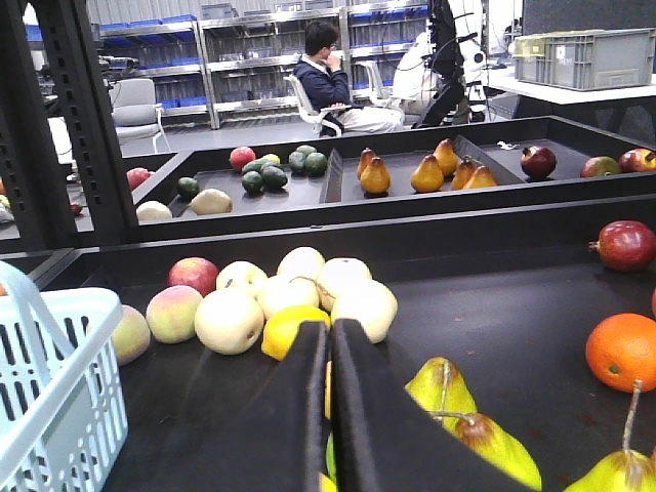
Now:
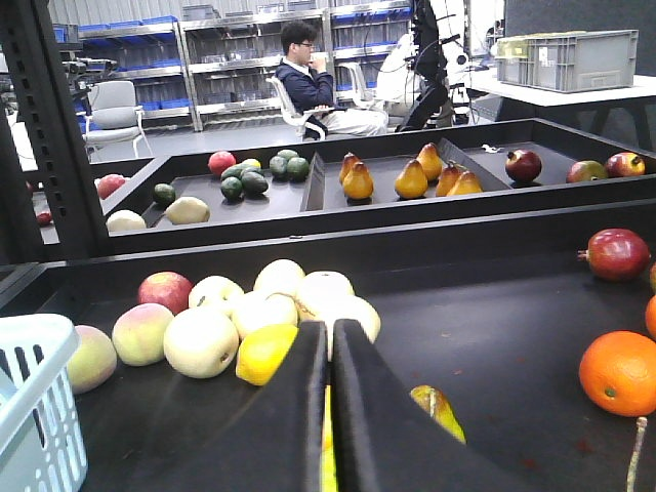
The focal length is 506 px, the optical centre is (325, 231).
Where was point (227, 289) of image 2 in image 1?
[251, 273]
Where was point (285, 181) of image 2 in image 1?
[303, 176]
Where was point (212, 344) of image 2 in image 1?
[239, 323]
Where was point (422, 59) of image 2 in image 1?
[439, 58]
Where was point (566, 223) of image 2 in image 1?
[578, 216]
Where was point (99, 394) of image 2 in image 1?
[135, 367]
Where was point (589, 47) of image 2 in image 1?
[607, 45]
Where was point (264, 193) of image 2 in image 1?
[284, 187]
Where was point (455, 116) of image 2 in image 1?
[472, 114]
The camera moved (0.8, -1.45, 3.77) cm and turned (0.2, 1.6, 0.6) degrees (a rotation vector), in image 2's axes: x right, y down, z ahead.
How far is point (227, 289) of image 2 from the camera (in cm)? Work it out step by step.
Match in image 1: (251, 273)
Lens distortion: small
Without the rotation = (251, 273) rotated by (-0.2, -1.6, -0.6) degrees = (237, 276)
Shift in y = 276 − 289 = -13 px
Pixels from centre = 276 − 231 = 45 px
Depth = (focal length × move down − pixels from centre × move ahead) / shift = (506 × (-1.45) − 45 × 3.77) / (-13) = (-733.7 − 169.65) / (-13) = -903.35 / (-13) = 69.5 cm
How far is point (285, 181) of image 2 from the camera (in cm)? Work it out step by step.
Match in image 1: (303, 176)
Lens distortion: small
Without the rotation = (303, 176) rotated by (-0.2, -1.6, -0.6) degrees = (288, 178)
Shift in x = 288 − 285 = 3 px, too small to triangulate
Depth ≈ 144.1 cm
